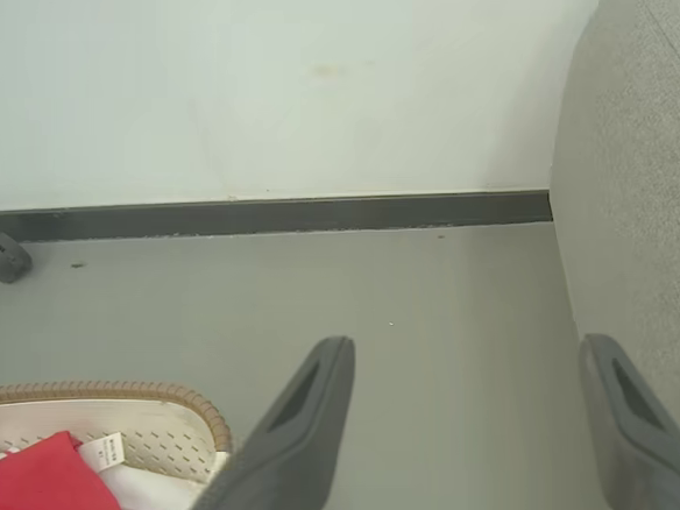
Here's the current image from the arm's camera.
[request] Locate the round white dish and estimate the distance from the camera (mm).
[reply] not in view
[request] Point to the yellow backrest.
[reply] no yellow backrest visible
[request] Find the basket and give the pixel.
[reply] (172,434)
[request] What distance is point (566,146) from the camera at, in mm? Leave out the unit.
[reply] 490
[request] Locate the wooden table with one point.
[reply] not in this picture
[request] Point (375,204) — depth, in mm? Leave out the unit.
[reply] 717
